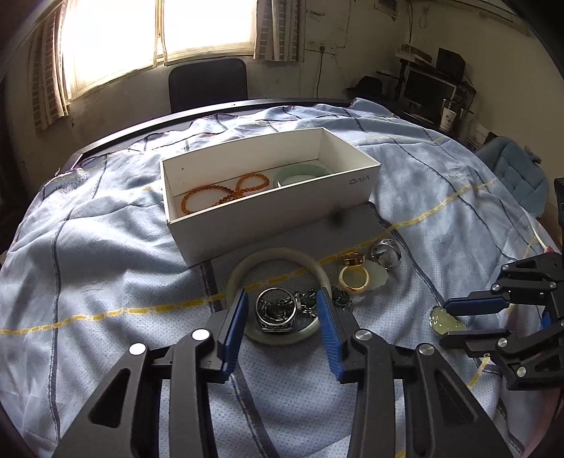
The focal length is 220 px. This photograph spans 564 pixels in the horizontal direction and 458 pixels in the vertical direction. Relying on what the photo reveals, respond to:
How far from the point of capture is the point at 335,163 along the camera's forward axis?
237 millimetres

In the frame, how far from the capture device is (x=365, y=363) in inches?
2.58

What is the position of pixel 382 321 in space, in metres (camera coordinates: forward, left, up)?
(0.131, -0.069, -0.056)

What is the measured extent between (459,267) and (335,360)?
0.179 metres

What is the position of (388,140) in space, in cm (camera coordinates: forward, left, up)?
(30.9, -17.9, 17.0)

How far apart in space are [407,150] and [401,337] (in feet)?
1.017

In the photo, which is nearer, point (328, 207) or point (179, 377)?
point (179, 377)

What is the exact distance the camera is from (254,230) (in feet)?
0.516

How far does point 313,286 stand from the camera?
149 millimetres

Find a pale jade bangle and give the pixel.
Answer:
(275, 254)

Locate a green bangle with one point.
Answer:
(300, 174)

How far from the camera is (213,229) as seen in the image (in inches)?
5.43

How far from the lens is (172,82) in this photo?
791 mm

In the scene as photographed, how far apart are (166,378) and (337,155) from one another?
0.810 ft

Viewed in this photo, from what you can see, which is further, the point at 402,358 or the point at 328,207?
the point at 328,207

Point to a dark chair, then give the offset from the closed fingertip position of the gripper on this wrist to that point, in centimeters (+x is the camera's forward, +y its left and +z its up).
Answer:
(208,84), offset (74.7, 39.2, 85.5)

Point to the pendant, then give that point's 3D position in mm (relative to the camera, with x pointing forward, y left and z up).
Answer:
[446, 319], at (124, -125, -61)

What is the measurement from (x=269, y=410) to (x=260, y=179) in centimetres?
20.7

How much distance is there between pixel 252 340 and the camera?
12.1 cm

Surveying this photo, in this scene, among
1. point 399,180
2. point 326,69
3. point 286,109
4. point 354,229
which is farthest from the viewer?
point 326,69

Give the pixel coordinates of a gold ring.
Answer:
[352,260]

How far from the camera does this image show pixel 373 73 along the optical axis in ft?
3.889

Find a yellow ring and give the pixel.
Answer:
(353, 279)
